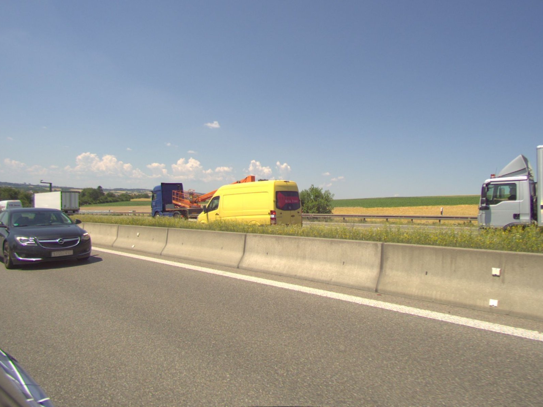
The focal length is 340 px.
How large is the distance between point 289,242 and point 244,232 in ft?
8.60

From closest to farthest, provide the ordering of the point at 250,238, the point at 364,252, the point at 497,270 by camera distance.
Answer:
the point at 497,270, the point at 364,252, the point at 250,238

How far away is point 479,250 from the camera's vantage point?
476 centimetres

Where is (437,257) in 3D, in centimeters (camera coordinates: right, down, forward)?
(253, 80, 507)

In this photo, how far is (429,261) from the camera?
516 centimetres

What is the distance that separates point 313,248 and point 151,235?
255 inches

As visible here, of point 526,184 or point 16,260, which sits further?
point 526,184

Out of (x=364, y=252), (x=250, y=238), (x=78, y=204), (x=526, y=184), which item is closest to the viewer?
(x=364, y=252)

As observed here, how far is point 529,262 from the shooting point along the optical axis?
4327 mm

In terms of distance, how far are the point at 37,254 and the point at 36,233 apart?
683 millimetres

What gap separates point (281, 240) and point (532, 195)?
9.16 meters

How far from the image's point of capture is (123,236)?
1253 centimetres

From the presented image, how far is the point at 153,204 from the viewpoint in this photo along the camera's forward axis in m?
35.7

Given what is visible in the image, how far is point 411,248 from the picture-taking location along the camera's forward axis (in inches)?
213

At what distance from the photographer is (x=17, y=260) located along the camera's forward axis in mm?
10019

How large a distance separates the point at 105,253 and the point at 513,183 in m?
14.0

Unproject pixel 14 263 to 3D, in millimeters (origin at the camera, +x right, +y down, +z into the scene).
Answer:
(-6961, 1580, 9474)

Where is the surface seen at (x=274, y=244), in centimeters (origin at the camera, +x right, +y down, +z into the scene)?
(8, 87, 745)

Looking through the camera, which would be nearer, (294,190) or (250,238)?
(250,238)

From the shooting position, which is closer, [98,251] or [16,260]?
[16,260]

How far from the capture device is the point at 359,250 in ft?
19.8

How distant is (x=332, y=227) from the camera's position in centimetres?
880

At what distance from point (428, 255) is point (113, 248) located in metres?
11.1
